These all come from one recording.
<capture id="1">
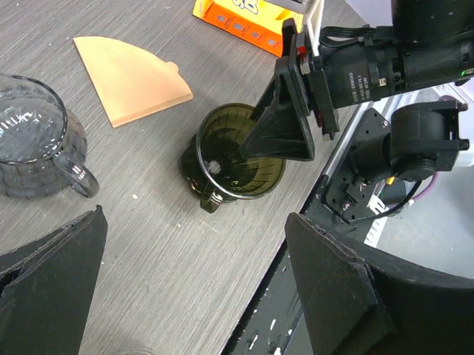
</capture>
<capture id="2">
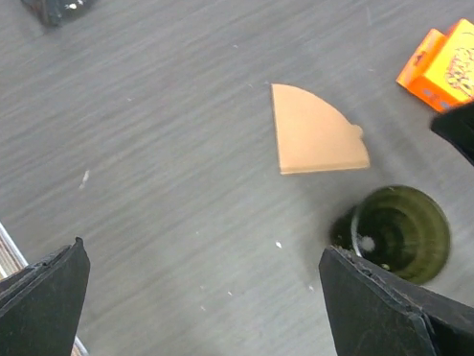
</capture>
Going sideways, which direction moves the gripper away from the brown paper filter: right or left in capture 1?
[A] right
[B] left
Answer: A
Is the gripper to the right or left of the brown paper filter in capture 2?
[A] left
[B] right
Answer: A
